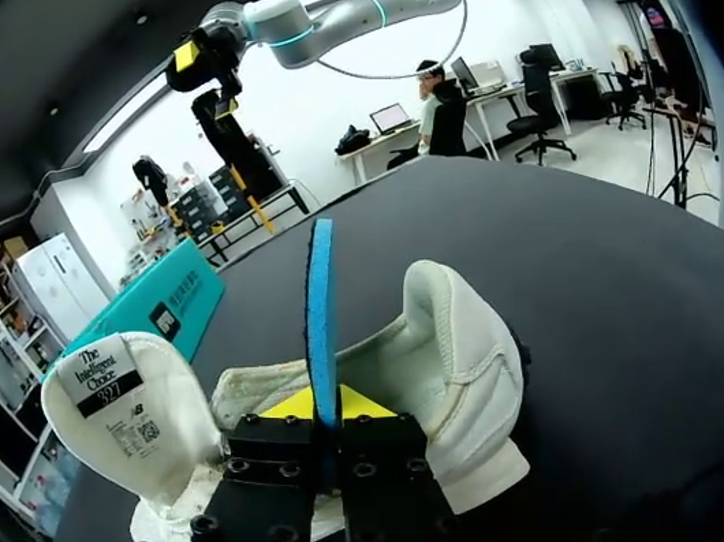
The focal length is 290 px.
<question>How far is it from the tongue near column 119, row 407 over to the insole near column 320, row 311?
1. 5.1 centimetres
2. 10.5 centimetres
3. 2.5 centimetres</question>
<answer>2</answer>
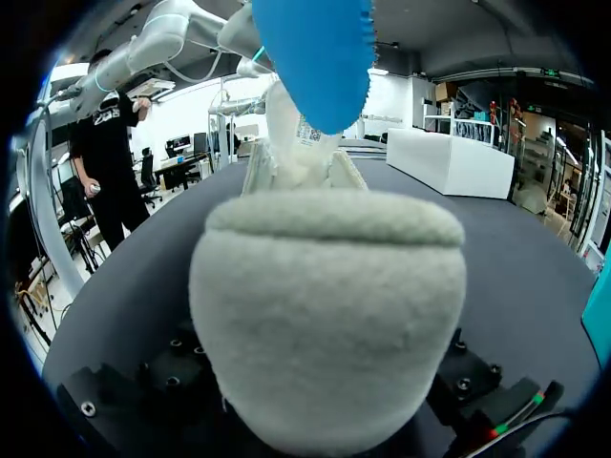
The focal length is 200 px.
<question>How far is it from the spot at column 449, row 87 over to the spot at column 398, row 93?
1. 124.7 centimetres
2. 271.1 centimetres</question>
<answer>1</answer>
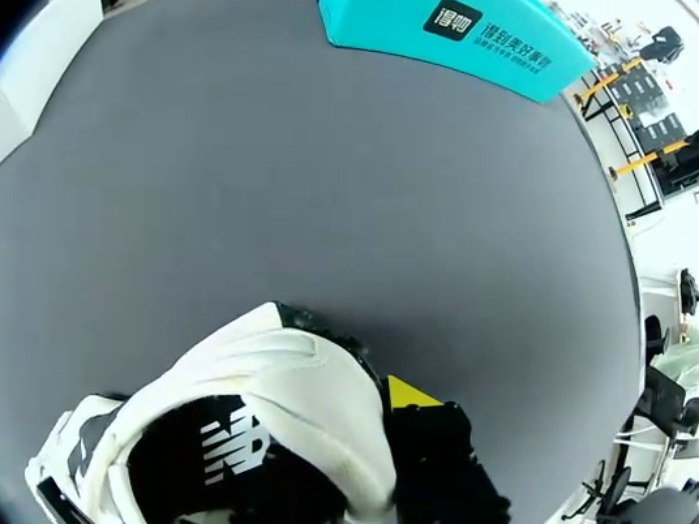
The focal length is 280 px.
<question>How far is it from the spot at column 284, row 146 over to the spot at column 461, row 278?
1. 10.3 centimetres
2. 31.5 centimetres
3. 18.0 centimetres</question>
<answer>3</answer>
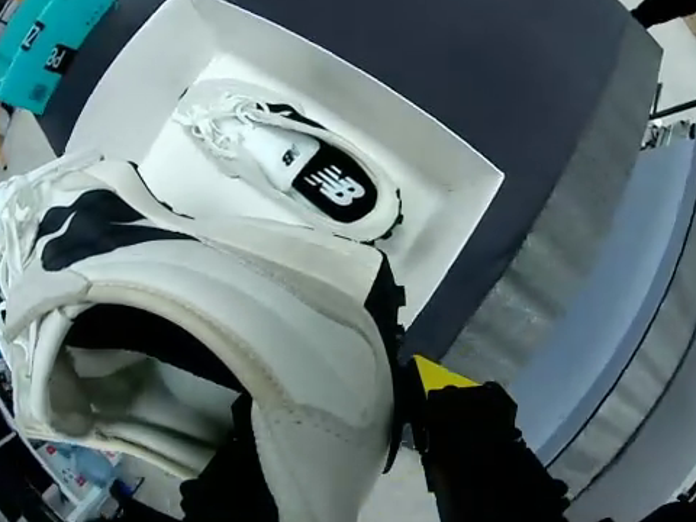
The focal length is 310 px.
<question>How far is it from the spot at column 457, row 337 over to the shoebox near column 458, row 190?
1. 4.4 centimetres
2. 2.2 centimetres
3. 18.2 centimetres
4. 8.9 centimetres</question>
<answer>3</answer>
